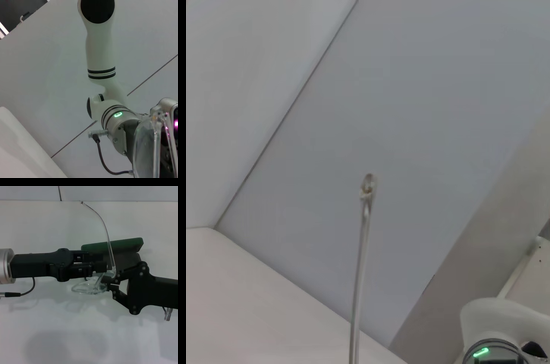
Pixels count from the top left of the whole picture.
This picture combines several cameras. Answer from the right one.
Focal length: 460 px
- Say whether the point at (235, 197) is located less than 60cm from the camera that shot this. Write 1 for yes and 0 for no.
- 0
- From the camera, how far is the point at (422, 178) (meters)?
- approximately 0.836m
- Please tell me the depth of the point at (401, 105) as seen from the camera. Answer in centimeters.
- approximately 84.4cm
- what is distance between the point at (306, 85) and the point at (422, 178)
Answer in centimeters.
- approximately 27.6cm
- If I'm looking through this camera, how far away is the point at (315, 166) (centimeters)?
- approximately 86.3cm
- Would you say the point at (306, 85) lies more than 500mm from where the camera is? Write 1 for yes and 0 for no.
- 1
